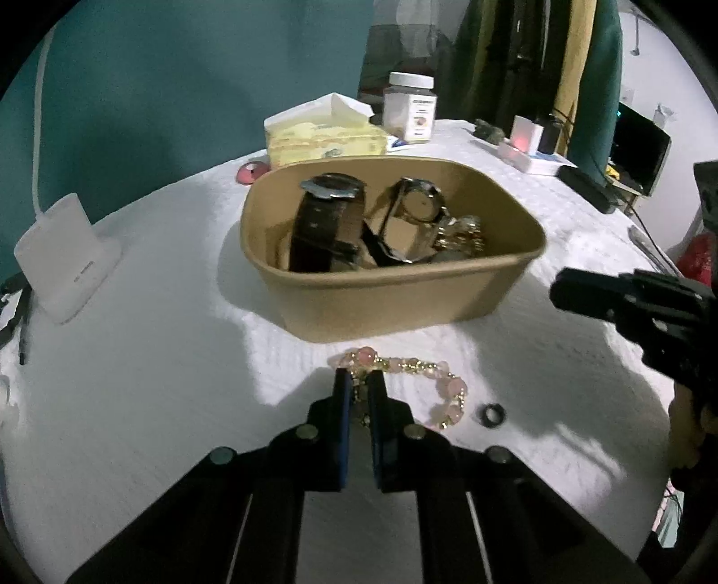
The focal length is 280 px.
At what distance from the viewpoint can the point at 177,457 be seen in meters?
0.098

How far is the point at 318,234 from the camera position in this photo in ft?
0.376

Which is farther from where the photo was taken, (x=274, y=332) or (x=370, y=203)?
(x=370, y=203)

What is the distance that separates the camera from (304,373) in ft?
0.439

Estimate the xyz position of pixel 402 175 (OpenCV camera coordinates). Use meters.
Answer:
(0.034, -0.098, 0.187)

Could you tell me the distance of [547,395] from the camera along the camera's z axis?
4.96 inches

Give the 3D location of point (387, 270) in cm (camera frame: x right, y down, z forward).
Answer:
(1.2, -1.4, 10.2)

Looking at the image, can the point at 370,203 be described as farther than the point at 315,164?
Yes

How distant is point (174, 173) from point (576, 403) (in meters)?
0.466

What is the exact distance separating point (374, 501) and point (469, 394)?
0.071 m

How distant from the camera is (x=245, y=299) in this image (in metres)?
0.163

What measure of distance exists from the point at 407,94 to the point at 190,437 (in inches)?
17.09

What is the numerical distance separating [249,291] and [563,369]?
209 mm

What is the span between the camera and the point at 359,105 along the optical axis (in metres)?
0.222

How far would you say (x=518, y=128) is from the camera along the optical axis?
318 mm

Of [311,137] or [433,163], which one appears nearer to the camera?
[433,163]

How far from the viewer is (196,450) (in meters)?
0.102

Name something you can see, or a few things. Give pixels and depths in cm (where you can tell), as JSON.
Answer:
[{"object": "clear jar", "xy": [410, 108]}, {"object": "yellow tissue pack", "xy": [322, 135], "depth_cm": 22.6}, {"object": "white desk lamp", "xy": [62, 256]}, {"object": "tan paper bowl", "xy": [471, 292], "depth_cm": 13.1}, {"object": "pink bead bracelet", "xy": [447, 393]}, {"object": "small black ring", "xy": [492, 413]}]
